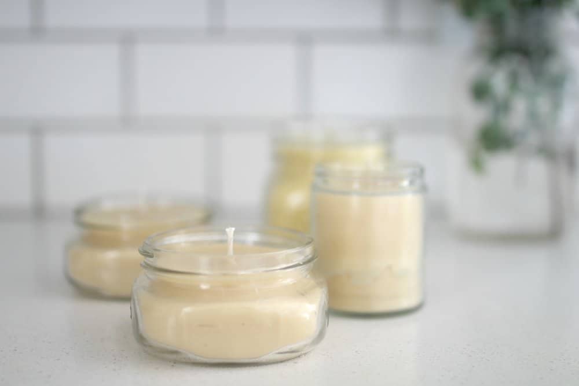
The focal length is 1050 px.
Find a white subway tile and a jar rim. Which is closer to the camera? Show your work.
White subway tile: at (122, 164), depth ≈ 92.2 cm
Jar rim: at (224, 262), depth ≈ 56.6 cm
Comparison: 56.6 < 92.2
Answer: jar rim
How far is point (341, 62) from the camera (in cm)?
91.1
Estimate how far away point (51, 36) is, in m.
0.90
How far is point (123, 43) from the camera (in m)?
0.91
